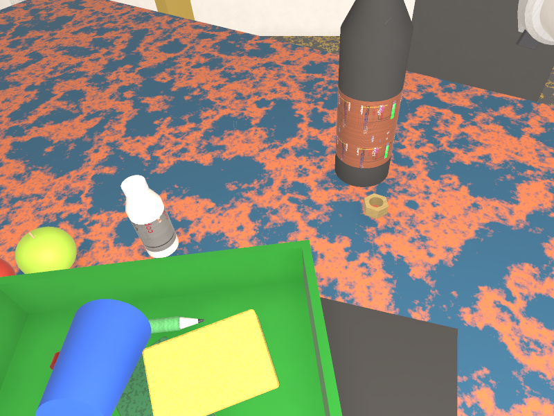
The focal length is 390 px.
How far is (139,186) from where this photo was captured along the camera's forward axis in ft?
1.557

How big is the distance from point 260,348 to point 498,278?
325 mm

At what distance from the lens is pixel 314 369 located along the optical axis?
0.429 m

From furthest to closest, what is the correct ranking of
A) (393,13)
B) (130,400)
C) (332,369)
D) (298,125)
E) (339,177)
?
(298,125) > (339,177) > (393,13) > (130,400) > (332,369)

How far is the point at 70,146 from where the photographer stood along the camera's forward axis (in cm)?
75.9

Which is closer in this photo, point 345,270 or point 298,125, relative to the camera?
point 345,270

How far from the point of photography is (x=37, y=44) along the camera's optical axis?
1.115 m

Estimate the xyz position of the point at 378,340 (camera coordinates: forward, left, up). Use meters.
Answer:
(0.448, -0.117, -0.153)

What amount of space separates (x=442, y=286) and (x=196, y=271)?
0.308m

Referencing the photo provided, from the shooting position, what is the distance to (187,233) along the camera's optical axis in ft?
1.913

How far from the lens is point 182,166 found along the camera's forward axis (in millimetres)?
692

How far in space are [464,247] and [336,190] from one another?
0.202m

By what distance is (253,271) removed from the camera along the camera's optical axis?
480 mm

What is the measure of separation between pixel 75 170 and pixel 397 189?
0.565m

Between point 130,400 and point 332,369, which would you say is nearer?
point 332,369

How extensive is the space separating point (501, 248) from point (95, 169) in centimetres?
66.7

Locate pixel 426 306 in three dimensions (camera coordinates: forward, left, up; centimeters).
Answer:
(47.3, -18.3, -11.9)

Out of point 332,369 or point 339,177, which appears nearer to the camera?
point 332,369

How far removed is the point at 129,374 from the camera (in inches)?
14.65

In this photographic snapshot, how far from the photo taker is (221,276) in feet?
1.584

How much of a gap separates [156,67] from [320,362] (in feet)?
2.760

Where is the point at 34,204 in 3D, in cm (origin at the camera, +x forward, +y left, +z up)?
(65.4, 40.8, 0.6)

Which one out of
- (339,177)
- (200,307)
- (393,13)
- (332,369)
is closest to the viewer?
(332,369)
